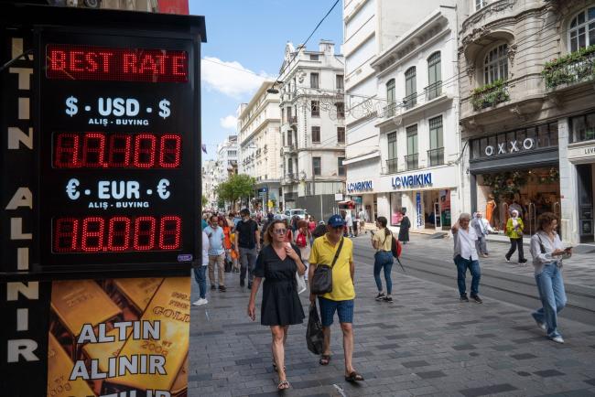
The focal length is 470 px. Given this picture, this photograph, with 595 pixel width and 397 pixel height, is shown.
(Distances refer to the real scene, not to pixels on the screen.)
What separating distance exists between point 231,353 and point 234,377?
0.86 metres

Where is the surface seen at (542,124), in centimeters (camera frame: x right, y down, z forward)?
(1069, -322, 2039)

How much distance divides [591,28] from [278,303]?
61.6ft

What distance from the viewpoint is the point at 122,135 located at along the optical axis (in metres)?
3.69

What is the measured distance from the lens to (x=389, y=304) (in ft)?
29.5

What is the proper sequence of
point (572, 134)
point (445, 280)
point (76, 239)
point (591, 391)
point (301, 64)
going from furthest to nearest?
point (301, 64) → point (572, 134) → point (445, 280) → point (591, 391) → point (76, 239)

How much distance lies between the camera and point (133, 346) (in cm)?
380

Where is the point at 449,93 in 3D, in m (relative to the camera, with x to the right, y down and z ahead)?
(8.40, -5.77, 25.73)

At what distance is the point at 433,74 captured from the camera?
91.0 ft

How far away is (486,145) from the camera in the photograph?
2397 cm

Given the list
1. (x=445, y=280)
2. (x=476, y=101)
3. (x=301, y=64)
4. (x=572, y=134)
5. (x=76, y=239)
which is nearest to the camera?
(x=76, y=239)

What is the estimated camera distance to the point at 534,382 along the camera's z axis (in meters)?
4.89

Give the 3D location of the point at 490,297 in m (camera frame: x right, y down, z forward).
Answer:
(3.91, 2.01, 9.47)

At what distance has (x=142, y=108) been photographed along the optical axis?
12.3 ft

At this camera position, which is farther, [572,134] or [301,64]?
[301,64]

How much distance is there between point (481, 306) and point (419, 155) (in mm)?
21531

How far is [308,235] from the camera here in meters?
11.0

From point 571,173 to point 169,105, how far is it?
19.1 meters

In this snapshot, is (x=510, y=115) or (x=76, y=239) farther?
(x=510, y=115)

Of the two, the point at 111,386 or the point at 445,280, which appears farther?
the point at 445,280

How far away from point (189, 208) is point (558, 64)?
19.5 metres

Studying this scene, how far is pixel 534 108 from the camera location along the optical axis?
20.2 m

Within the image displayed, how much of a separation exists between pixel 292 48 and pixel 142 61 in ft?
189
